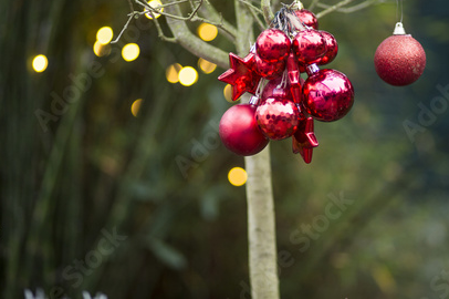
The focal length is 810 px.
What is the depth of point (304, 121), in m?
0.95
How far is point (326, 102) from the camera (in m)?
0.92
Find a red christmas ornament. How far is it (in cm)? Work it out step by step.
Pixel: (399, 59)
Opposite edges: (398, 85), (400, 22)
Apparent span = √((400 - 398)² + (85 - 22)²) = 63 px
Physical span ≈ 7.6 cm
Depth = focal length · physical span / apparent span = 810 · 7.6 / 63 = 97.7 cm
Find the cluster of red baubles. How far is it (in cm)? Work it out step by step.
Pixel: (284, 86)
Opposite edges: (248, 154), (316, 20)
Apparent span = √((316 - 248)² + (154 - 20)²) = 150 px
Physical span ≈ 17.2 cm
Depth = focal length · physical span / apparent span = 810 · 17.2 / 150 = 92.9 cm
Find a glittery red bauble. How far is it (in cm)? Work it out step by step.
Pixel: (327, 94)
Opposite edges: (306, 80), (348, 110)
Apparent span = √((348 - 306)² + (110 - 80)²) = 52 px
Physical span ≈ 5.9 cm
Depth = focal length · physical span / apparent span = 810 · 5.9 / 52 = 91.9 cm
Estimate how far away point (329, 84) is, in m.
0.92
